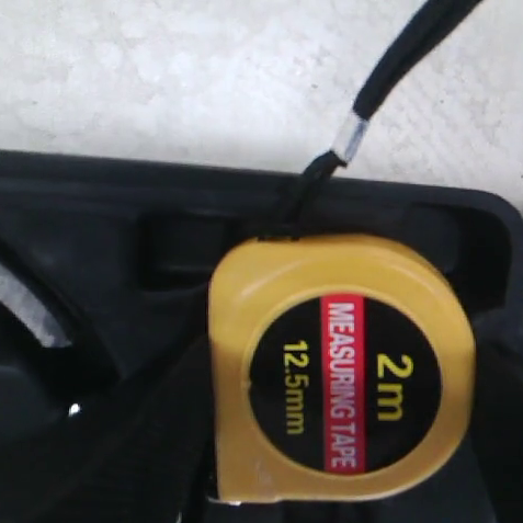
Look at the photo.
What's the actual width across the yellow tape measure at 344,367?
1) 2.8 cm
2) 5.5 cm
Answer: 2
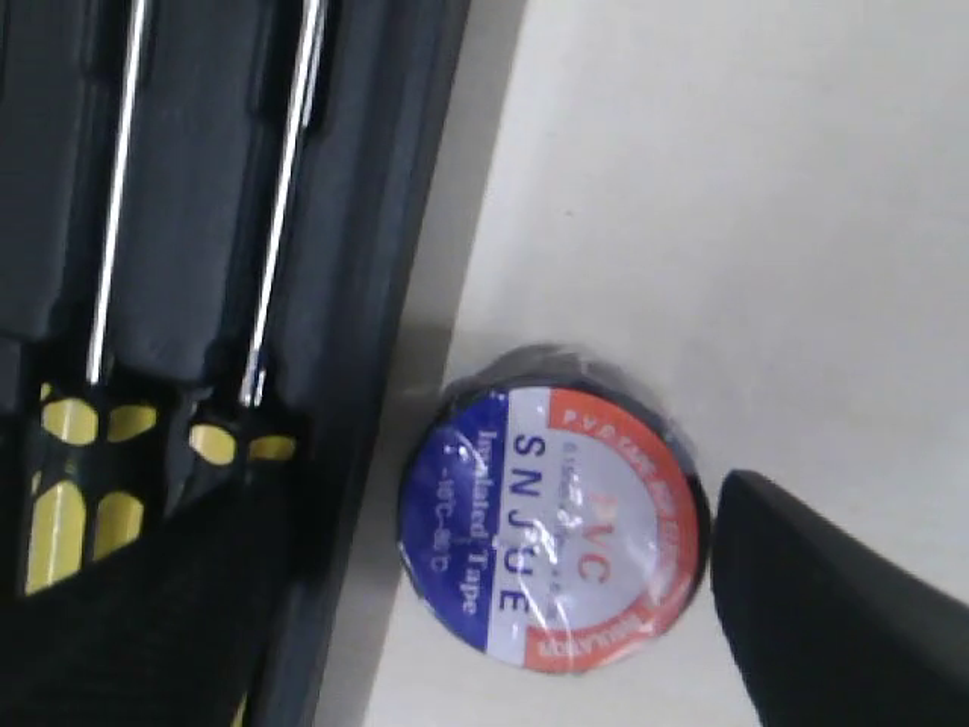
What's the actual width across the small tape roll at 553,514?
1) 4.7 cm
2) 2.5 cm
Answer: 1
